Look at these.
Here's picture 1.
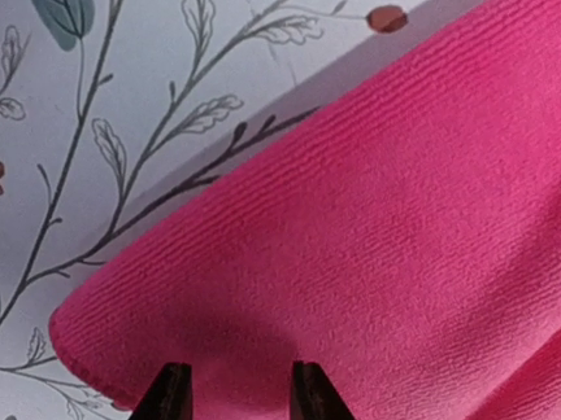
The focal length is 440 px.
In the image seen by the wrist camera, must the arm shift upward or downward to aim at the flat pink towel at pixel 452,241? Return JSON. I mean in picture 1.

{"estimate": "up"}

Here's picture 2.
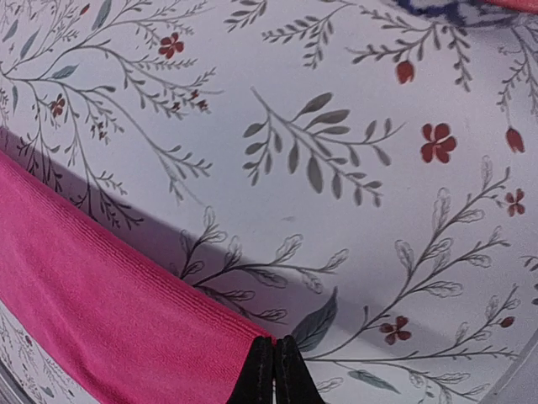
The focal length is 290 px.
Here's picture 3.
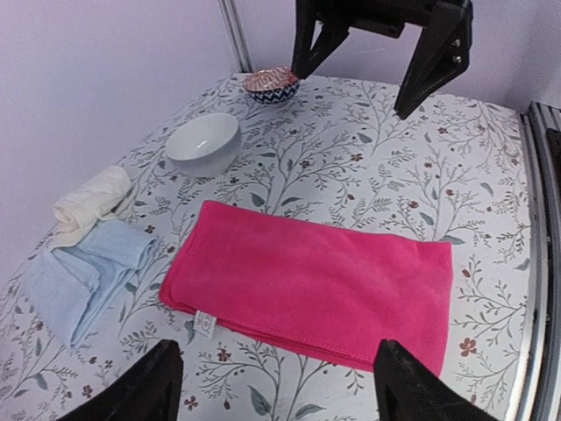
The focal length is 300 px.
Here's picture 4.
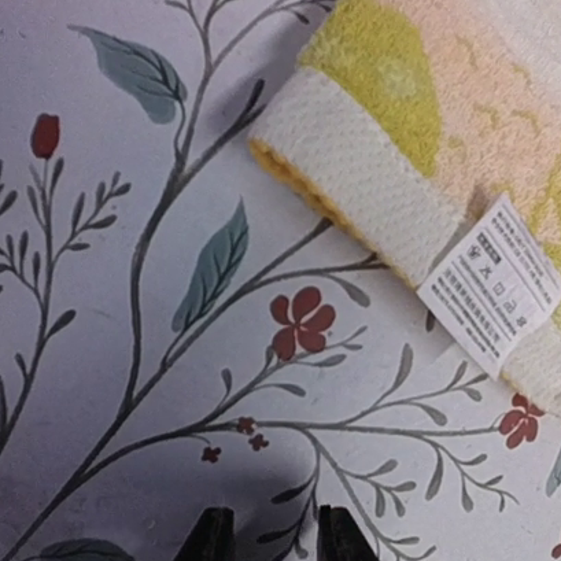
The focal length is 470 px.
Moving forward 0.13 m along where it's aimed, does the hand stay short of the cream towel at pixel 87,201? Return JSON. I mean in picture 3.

{"estimate": true}

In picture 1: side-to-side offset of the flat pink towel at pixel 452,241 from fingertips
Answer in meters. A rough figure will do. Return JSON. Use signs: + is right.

{"right_m": 0.04}

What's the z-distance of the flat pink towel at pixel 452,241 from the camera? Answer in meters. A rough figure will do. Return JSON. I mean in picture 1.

{"estimate_m": 0.08}

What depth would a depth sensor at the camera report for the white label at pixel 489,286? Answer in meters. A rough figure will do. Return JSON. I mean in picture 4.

{"estimate_m": 0.10}

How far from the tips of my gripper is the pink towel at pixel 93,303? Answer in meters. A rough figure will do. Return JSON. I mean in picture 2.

{"estimate_m": 0.10}

